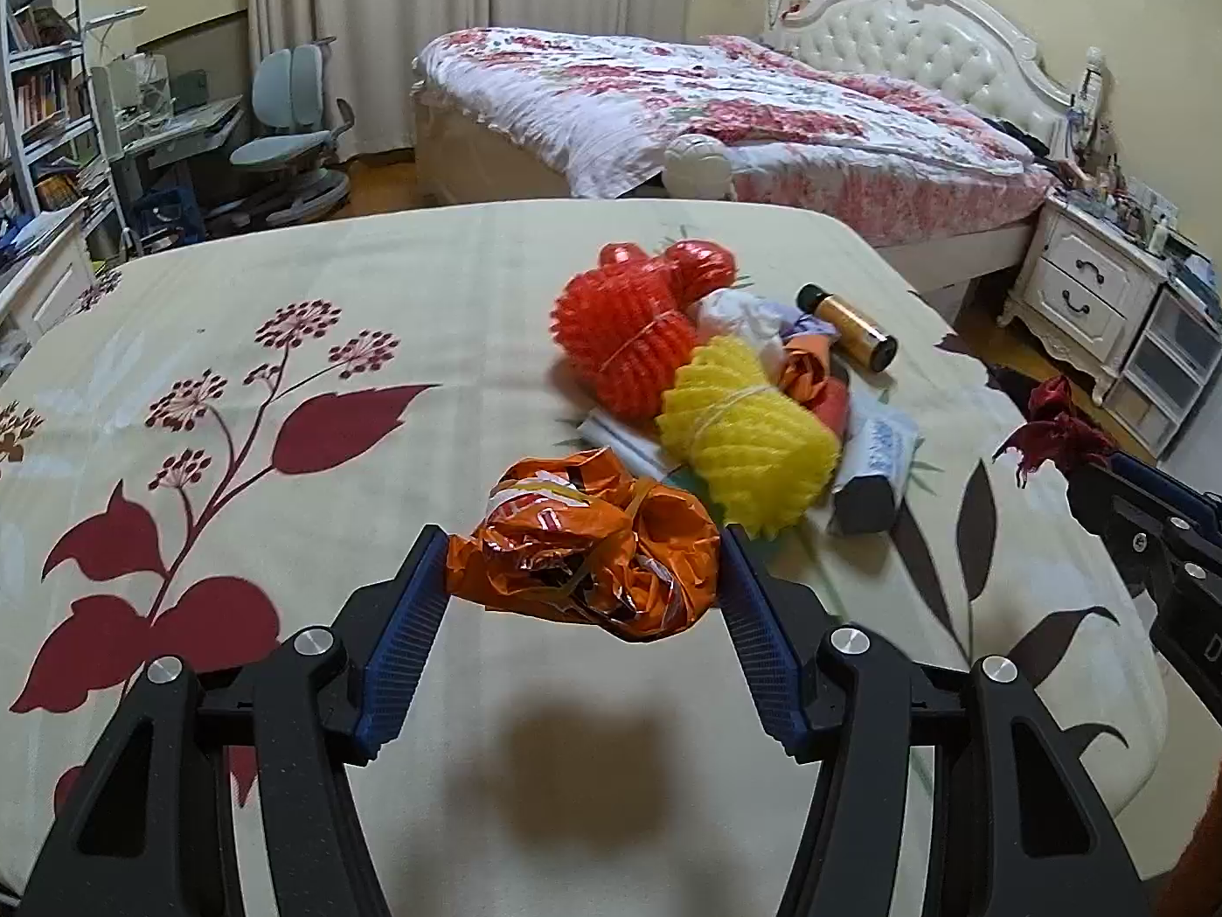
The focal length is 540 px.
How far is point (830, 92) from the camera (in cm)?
138.0
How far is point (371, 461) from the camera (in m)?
0.215
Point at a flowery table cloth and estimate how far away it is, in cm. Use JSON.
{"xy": [235, 440], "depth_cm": 22.1}
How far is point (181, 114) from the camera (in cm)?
167.5
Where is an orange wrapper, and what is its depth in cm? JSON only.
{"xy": [575, 542], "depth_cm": 9.8}
